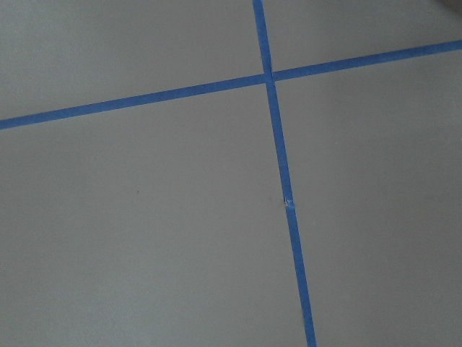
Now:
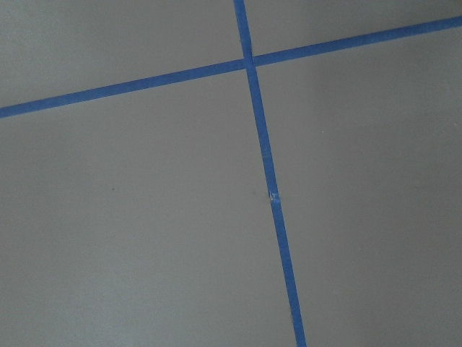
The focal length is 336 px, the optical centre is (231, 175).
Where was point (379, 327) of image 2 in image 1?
[387, 331]
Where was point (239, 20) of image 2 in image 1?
[260, 38]
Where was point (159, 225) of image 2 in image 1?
[180, 228]
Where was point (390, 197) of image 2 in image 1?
[398, 206]
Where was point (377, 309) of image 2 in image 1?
[385, 313]
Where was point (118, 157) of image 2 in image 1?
[143, 163]
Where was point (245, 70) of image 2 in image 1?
[264, 84]
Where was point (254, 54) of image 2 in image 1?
[273, 70]
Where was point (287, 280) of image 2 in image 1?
[300, 283]
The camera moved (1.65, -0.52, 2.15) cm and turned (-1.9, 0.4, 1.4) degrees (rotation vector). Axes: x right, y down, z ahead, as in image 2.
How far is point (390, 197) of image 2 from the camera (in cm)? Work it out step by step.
In image 1: (398, 206)
Lens distortion: small
Without the rotation = (398, 206) rotated by (1.9, -0.4, -1.4) degrees = (395, 191)
Parallax in y = 191 - 197 = -6 px, too small to triangulate
Depth by eye ≈ 33.9 cm
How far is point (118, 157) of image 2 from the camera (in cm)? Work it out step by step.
In image 1: (143, 163)
Lens distortion: small
Without the rotation = (143, 163) rotated by (1.9, -0.4, -1.4) degrees = (140, 154)
Parallax in x = 140 - 118 = 22 px
Pixels from centre = 140 - 231 = -91 px
Depth = (focal length * move right - pixels from centre * move ahead) / parallax = (336 * 1.65 - (-91) * 2.15) / 22 = (554.4 - (-195.65)) / 22 = 750.05 / 22 = 34.1 cm
